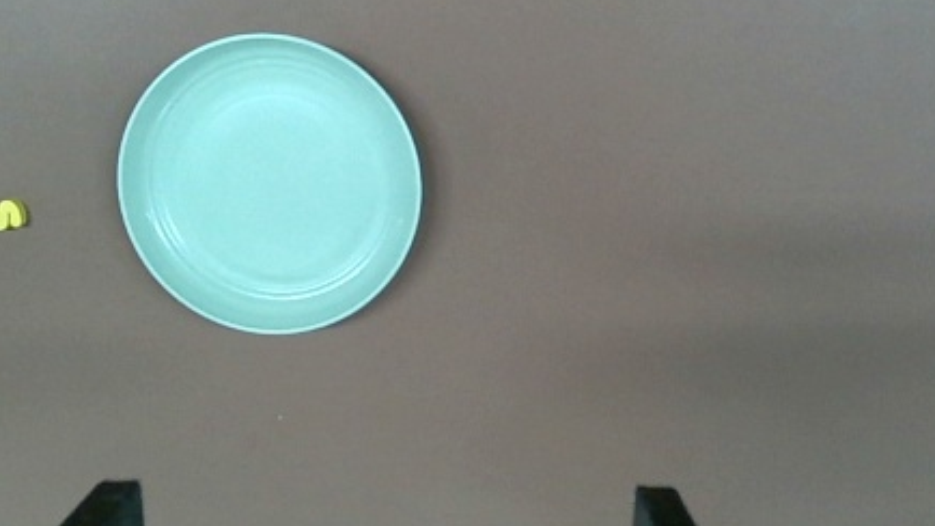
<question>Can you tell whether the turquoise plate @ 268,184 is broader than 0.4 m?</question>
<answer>nope</answer>
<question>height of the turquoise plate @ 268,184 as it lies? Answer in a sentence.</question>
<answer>The turquoise plate @ 268,184 rises 0.021 m from the tabletop.</answer>
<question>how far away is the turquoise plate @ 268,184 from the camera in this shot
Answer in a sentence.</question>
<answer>The range from the camera to the turquoise plate @ 268,184 is 0.565 m.</answer>
